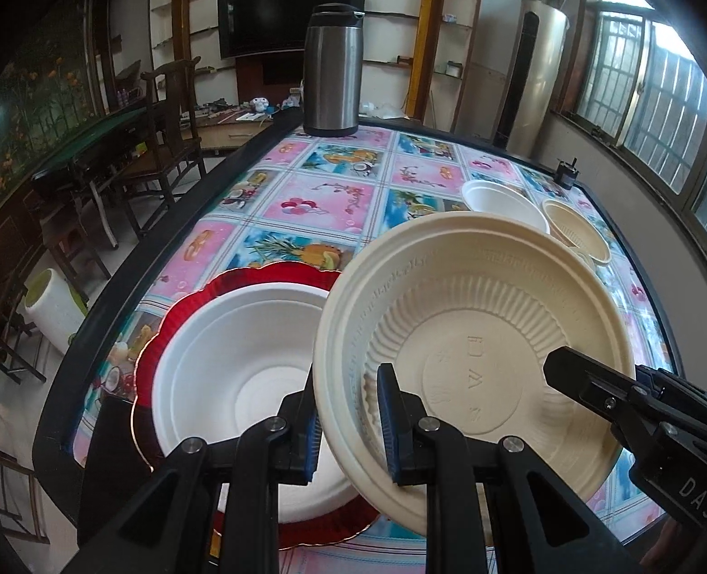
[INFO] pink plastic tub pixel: Pink plastic tub not visible
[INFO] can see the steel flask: True
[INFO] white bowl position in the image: (x=228, y=372)
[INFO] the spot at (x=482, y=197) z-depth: 0.350 metres
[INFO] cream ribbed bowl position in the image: (x=483, y=345)
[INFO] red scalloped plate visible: True
